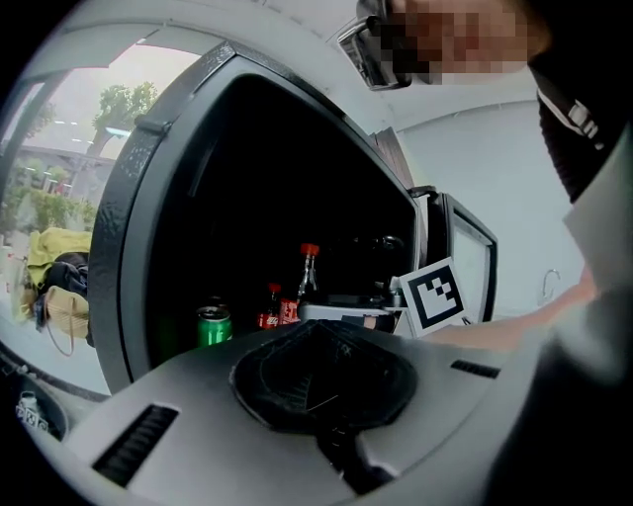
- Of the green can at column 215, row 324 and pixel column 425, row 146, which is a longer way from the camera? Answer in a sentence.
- Between the green can at column 215, row 324 and pixel column 425, row 146, the greater distance from the camera belongs to pixel column 425, row 146.
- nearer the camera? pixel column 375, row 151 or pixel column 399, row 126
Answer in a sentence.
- Comparing pixel column 375, row 151 with pixel column 399, row 126, the nearer to the camera is pixel column 375, row 151.
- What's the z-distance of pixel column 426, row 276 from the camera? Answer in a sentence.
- Pixel column 426, row 276 lies at roughly 0.115 m from the camera.
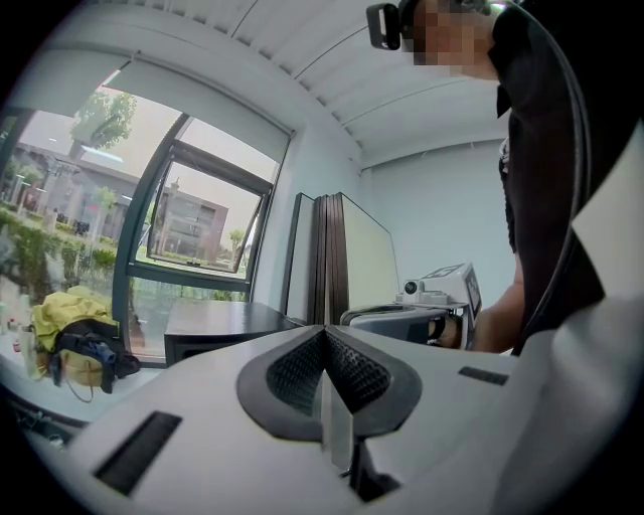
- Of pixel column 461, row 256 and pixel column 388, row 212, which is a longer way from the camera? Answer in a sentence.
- Between pixel column 461, row 256 and pixel column 388, row 212, the greater distance from the camera belongs to pixel column 388, row 212.
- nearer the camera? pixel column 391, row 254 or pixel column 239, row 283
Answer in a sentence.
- Comparing pixel column 391, row 254 with pixel column 239, row 283, the nearer to the camera is pixel column 239, row 283.
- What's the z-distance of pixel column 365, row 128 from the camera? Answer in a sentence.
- Pixel column 365, row 128 lies at roughly 1.382 m from the camera.
